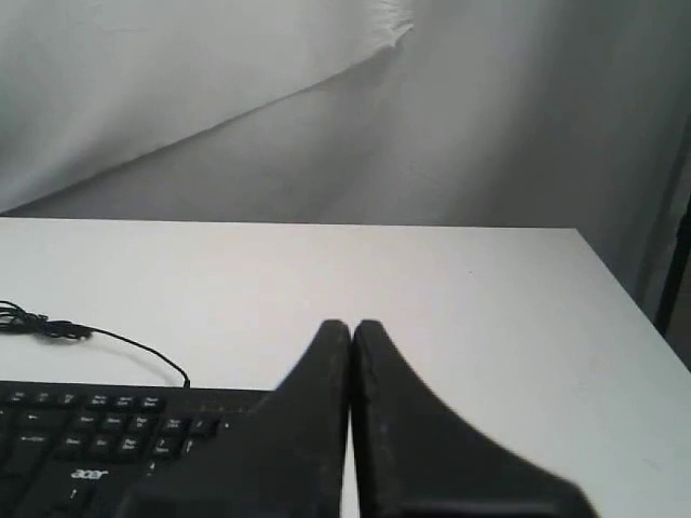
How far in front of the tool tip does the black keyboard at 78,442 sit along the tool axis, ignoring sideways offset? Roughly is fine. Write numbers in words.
Nineteen centimetres
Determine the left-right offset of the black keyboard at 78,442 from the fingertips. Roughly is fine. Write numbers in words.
Left by eighteen centimetres
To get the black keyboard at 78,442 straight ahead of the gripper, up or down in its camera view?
Down
